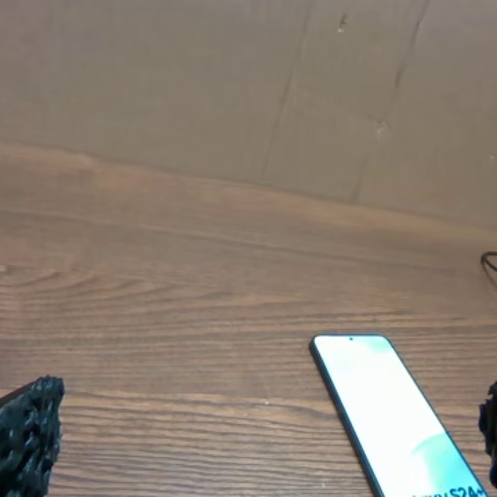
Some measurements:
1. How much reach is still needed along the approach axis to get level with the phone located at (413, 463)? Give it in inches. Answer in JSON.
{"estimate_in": 5.0}
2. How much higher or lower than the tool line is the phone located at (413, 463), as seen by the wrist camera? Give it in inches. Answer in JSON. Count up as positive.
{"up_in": -7.1}
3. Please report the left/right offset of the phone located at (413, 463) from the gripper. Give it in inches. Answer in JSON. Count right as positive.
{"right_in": 3.5}
